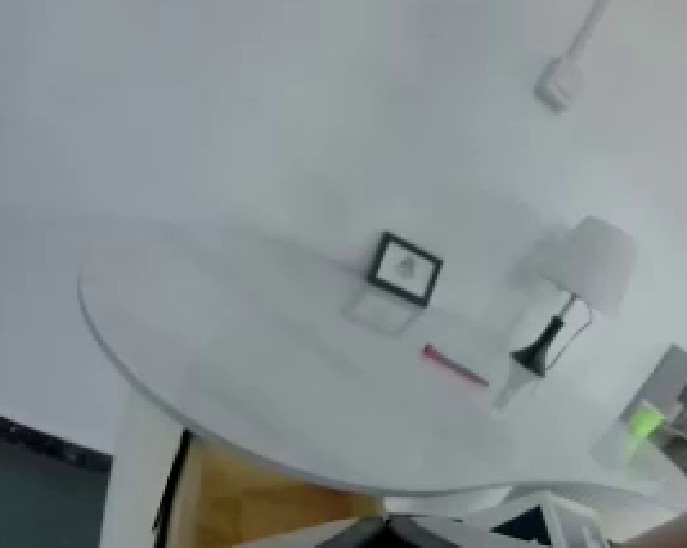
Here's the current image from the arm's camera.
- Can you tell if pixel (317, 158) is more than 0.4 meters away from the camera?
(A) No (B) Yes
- B
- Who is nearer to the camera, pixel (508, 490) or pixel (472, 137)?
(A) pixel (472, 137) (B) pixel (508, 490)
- B
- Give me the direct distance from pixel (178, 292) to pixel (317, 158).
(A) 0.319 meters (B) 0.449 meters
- B
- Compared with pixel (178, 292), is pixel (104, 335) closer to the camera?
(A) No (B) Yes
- B
